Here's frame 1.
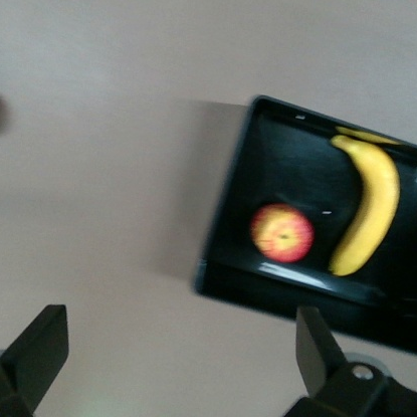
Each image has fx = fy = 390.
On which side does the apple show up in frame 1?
right
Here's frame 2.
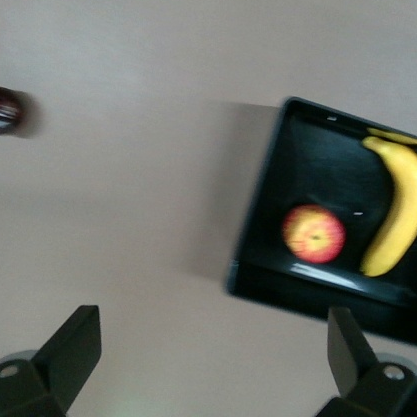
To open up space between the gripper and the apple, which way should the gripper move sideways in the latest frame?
left
